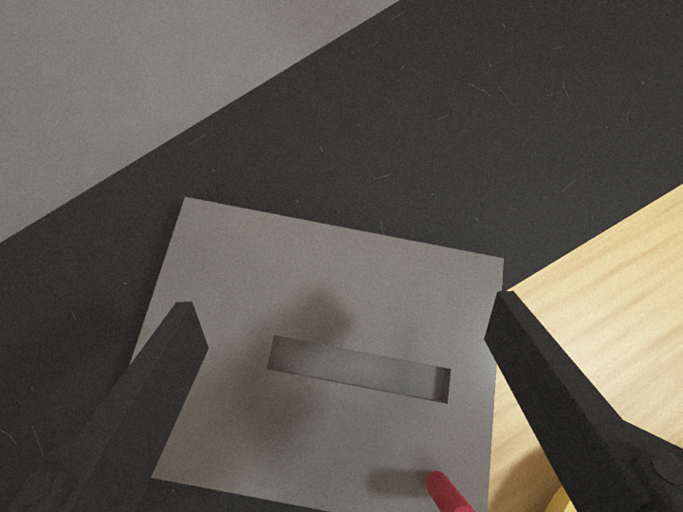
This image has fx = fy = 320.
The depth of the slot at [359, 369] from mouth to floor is 0.6cm.
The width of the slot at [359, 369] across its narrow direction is 1.6cm.
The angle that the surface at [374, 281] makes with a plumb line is 90 deg.
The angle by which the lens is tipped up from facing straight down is 14 deg.
